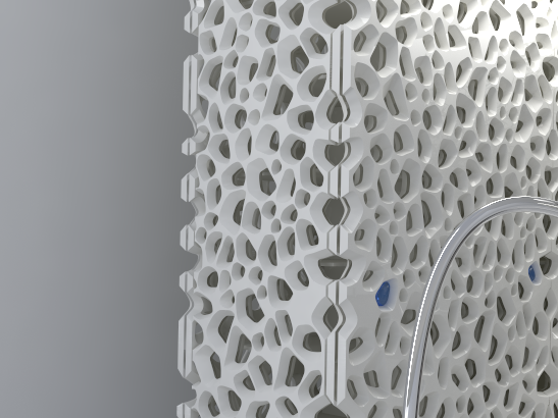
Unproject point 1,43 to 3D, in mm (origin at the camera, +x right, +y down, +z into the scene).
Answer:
(-1690, -1008, 5536)

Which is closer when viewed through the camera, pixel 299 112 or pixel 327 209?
pixel 299 112

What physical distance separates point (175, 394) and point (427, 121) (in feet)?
9.27

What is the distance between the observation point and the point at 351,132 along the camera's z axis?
437 cm

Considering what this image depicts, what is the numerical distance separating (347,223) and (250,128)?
83 cm

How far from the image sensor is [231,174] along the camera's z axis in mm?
4993

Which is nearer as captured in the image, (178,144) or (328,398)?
(328,398)

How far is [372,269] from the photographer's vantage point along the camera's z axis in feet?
14.9

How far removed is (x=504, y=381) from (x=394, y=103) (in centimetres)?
186

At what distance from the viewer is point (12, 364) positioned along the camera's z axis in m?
5.55

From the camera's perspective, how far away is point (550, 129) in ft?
19.0

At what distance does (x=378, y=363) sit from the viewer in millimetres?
4543

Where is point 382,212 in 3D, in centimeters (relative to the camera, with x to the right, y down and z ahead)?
(52, 2, 458)

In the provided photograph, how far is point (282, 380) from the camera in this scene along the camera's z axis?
4.65 meters

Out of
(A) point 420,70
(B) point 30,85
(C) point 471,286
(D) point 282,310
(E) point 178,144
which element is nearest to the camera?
(D) point 282,310

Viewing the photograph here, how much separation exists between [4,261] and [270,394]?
1958 millimetres

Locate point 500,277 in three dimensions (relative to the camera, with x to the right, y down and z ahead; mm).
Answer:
(1310, 408, 5347)

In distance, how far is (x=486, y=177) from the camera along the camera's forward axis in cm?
523

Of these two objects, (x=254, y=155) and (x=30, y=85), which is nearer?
(x=254, y=155)

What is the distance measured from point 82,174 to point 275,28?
220 cm

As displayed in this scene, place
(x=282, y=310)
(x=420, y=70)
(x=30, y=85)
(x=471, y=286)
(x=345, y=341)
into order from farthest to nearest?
(x=30, y=85) > (x=471, y=286) > (x=420, y=70) > (x=282, y=310) > (x=345, y=341)

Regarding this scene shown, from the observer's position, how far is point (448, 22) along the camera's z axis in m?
4.97

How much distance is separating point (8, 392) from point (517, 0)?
12.8 ft
